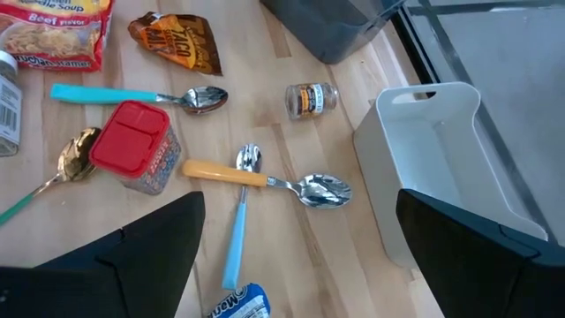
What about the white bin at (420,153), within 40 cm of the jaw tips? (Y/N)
Y
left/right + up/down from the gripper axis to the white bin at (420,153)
right 17.4 cm; down 7.3 cm
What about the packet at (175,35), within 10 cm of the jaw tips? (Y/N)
N
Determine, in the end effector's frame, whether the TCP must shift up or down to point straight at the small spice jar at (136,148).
down
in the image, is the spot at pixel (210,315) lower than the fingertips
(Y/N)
Y
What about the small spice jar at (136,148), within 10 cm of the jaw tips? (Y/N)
N
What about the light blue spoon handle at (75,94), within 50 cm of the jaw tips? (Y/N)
Y
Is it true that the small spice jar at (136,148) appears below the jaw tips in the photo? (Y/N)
N
